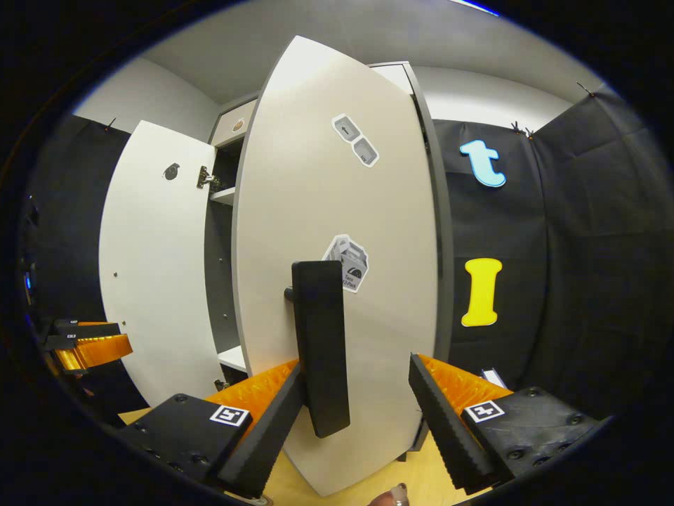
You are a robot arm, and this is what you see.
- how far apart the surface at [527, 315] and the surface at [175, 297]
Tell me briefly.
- About 1199 millimeters.
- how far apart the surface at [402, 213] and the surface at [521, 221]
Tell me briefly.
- About 835 millimeters.
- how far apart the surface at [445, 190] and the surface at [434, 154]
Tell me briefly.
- About 63 millimeters.
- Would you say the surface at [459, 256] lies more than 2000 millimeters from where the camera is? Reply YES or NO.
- NO.
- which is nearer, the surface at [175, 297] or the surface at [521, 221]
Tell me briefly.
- The surface at [175, 297] sits closer.
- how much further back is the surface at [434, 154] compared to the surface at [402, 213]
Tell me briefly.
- By about 43 millimeters.
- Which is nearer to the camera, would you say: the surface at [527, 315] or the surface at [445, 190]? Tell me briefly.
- Should be the surface at [445, 190].
